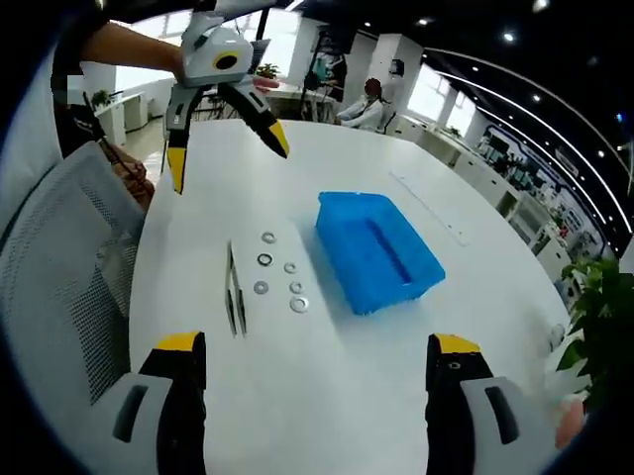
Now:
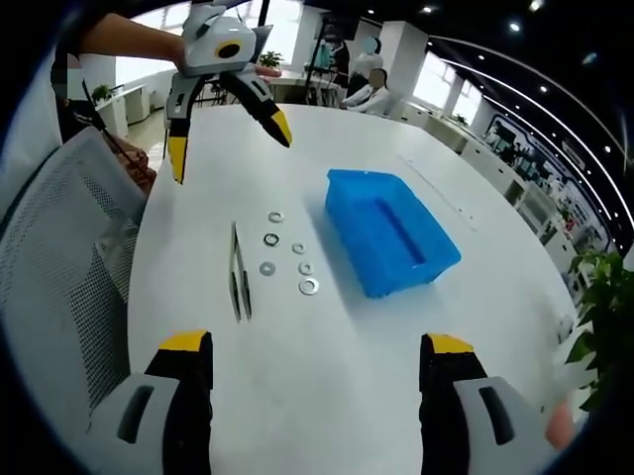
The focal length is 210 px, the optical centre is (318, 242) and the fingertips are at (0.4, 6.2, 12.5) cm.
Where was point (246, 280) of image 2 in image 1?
[241, 298]
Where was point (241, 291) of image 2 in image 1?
[236, 308]
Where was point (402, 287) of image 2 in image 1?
[388, 304]
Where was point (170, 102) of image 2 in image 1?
[170, 113]
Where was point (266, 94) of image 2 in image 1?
[264, 105]
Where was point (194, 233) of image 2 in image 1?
[191, 250]
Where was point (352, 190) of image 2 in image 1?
[342, 212]
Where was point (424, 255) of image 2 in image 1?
[410, 275]
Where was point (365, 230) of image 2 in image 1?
[353, 251]
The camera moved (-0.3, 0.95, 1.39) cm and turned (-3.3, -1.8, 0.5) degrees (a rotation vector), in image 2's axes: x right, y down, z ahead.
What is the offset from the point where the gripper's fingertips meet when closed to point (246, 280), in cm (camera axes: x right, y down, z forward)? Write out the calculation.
In image 1: (241, 298)
Lens distortion: small
With the camera's turn undone = (241, 298) rotated by (3.3, 1.8, -0.5) degrees = (250, 285)
Parallax in y = 285 - 280 = 5 px, too small to triangulate
Depth by eye ≈ 19.2 cm
Right of the camera ≈ -7.0 cm
Down from the camera ≈ 3.7 cm
From the fingertips = (right, down, depth) - fingertips = (-7.0, 3.7, 19.2) - (0.4, 6.2, 12.5) = (-7.4, -2.5, 6.7) cm
Between the fingers? no
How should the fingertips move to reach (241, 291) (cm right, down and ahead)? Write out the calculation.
In image 1: (236, 308)
Lens distortion: small
With the camera's turn undone = (236, 308) rotated by (3.3, 1.8, -0.5) degrees = (245, 295)
Parallax in x = 245 - 241 = 4 px, too small to triangulate
Depth by eye ≈ 18.3 cm
Right of the camera ≈ -7.3 cm
Down from the camera ≈ 4.6 cm
From the fingertips = (right, down, depth) - fingertips = (-7.3, 4.6, 18.3) - (0.4, 6.2, 12.5) = (-7.7, -1.6, 5.8) cm
Between the fingers? no
